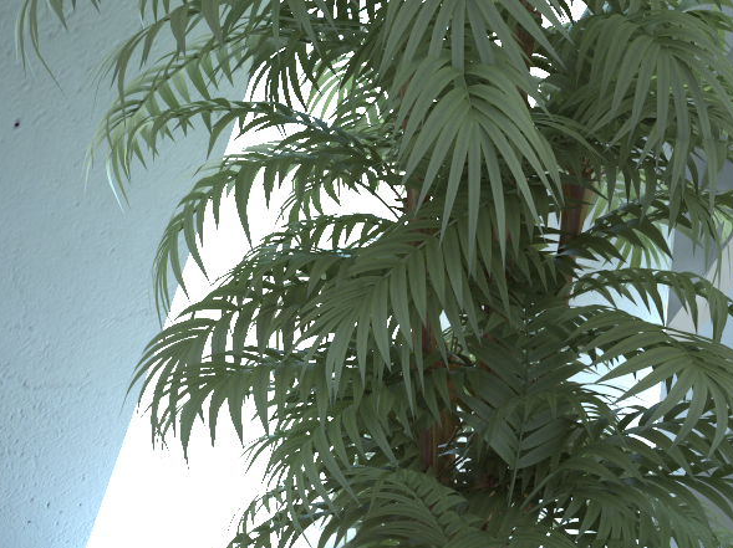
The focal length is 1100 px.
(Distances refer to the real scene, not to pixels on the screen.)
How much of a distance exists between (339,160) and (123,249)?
3.64 ft

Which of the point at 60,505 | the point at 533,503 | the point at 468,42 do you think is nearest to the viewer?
the point at 468,42

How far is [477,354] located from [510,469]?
0.42ft

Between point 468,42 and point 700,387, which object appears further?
point 468,42

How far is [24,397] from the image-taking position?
2.39m

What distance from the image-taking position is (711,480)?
1117 millimetres

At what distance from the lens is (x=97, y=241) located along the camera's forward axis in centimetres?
217

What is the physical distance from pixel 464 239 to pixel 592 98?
7.4 inches

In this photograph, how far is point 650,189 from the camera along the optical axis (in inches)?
43.6

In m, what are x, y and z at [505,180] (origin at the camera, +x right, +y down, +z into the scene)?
(0.15, -0.10, 1.22)

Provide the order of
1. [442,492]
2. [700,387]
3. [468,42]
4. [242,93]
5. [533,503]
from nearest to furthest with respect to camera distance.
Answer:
1. [700,387]
2. [468,42]
3. [442,492]
4. [533,503]
5. [242,93]

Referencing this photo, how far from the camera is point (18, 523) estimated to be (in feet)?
8.83

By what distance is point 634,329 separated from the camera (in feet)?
3.08

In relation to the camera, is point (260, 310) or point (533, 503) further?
point (533, 503)

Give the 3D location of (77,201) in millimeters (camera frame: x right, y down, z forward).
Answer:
(-550, -137, 2086)

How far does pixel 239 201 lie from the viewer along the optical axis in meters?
1.14

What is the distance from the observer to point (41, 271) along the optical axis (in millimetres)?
2170

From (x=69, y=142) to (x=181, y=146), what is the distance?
0.21 m

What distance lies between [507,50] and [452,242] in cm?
24

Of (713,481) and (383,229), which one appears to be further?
(383,229)

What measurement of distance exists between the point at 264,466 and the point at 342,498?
2.27 metres

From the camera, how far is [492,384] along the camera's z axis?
3.94 ft

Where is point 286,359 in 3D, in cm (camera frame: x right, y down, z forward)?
(-8, 9, 111)
